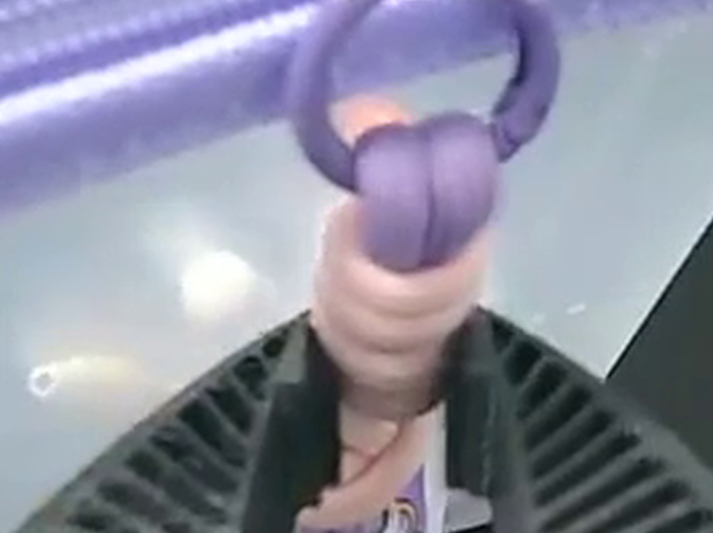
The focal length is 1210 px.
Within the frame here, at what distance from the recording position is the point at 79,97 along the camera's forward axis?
113 millimetres

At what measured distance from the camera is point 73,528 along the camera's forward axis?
10.2 centimetres

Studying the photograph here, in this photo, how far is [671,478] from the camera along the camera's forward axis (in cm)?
10.4

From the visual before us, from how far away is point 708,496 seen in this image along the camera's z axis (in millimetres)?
102

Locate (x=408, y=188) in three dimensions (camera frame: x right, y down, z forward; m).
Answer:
(0.005, -0.007, 0.113)

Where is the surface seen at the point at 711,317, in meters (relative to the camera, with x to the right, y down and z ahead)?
(0.098, 0.014, 0.331)

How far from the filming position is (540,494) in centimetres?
10.5

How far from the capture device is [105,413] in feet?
0.503

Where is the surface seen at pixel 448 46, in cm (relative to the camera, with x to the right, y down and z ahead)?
(0.9, -2.1, 11.3)

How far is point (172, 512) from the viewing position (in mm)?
104

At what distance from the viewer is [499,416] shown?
0.114 meters

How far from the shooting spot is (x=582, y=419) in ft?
0.366
